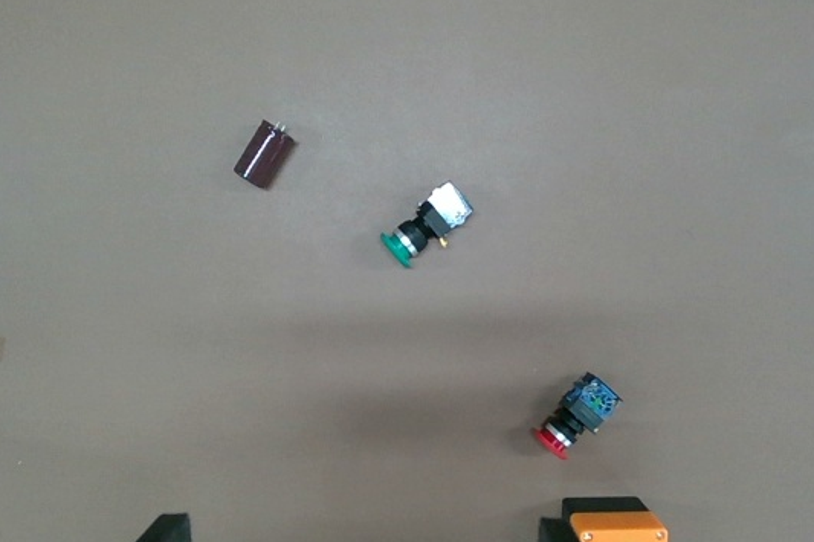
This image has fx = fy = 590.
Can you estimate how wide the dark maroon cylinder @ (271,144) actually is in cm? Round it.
Roughly 3 cm.

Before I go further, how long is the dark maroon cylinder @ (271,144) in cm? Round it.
Roughly 5 cm.

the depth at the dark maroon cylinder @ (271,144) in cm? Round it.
Roughly 50 cm.

